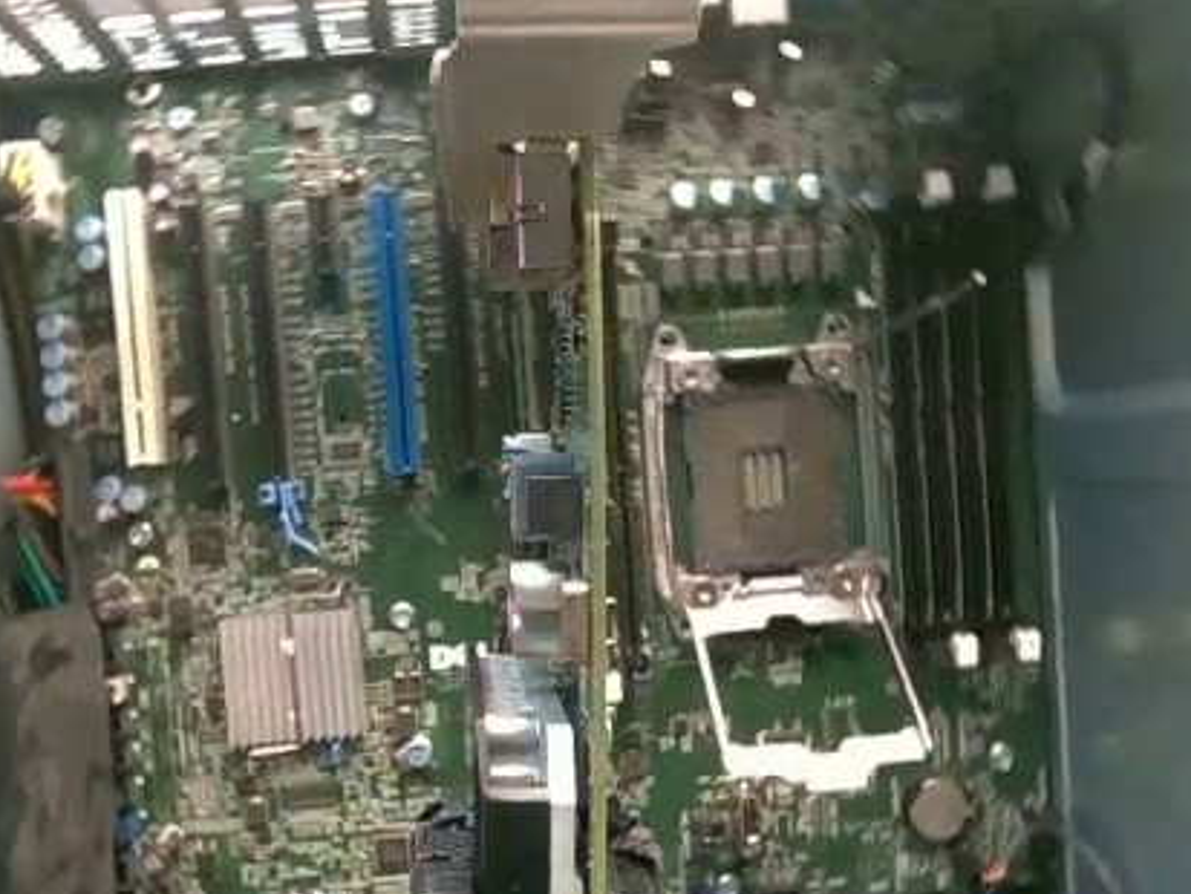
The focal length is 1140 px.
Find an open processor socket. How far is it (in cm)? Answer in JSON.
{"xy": [768, 474], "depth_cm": 37.1}
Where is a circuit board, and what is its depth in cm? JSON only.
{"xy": [307, 474], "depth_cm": 36.9}
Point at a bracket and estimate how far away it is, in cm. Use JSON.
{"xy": [552, 12], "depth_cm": 12.3}
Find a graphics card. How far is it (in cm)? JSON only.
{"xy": [537, 820], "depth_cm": 12.3}
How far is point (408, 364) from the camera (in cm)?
36.0
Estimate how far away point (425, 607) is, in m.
0.371
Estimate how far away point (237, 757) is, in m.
0.371
